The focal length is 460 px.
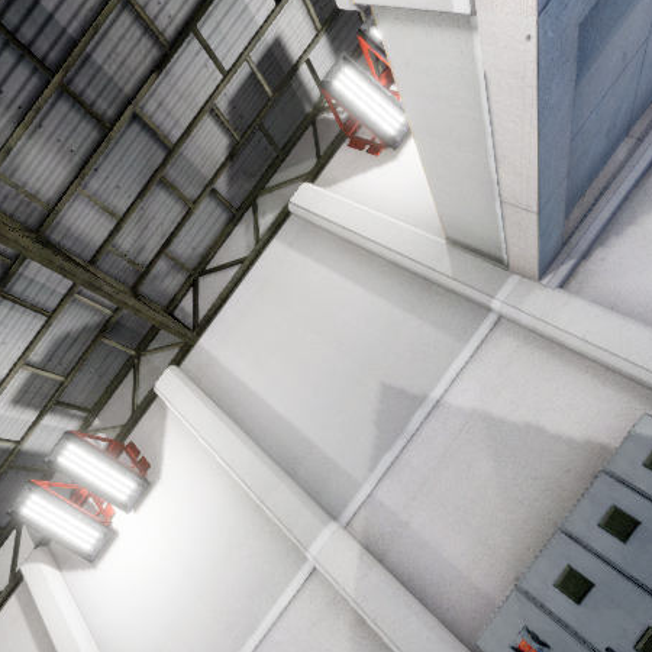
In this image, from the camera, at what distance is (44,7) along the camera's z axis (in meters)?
5.26

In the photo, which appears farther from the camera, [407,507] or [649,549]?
[407,507]

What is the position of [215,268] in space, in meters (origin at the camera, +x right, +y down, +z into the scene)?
(-2.13, -1.07, 8.60)

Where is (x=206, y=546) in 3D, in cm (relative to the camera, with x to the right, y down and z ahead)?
(-180, 328, 661)

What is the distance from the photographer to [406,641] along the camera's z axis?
5.11m

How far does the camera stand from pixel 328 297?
7.41 metres

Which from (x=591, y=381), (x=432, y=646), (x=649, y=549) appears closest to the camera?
(x=649, y=549)

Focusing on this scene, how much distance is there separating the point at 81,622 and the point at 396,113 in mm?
9568

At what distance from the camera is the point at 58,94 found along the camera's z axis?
18.9ft

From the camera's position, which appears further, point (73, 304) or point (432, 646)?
point (73, 304)

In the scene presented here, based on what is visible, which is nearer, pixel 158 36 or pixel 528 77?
pixel 528 77

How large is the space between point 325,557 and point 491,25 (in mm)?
5558

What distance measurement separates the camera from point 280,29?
25.6ft

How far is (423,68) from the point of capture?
13.4 feet

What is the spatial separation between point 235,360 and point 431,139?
177 inches

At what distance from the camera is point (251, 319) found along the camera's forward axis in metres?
7.83

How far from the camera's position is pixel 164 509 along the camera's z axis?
7104mm

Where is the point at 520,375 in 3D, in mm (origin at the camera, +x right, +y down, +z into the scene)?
(2328, 622, 5946)

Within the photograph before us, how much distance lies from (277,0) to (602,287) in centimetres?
637

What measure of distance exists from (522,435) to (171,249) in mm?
6267

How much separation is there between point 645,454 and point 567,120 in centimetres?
312

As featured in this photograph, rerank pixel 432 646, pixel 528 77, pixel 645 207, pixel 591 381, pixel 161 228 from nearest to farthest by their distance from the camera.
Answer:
pixel 528 77
pixel 432 646
pixel 591 381
pixel 645 207
pixel 161 228

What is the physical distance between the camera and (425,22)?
3.63 meters
